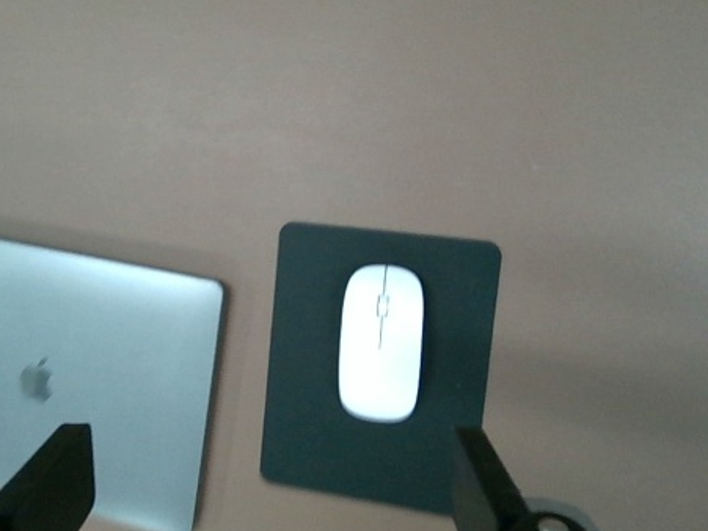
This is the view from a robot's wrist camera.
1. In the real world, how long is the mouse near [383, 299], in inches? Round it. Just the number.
5
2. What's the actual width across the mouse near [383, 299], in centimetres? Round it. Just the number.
6
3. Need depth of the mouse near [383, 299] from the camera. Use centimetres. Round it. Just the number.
43
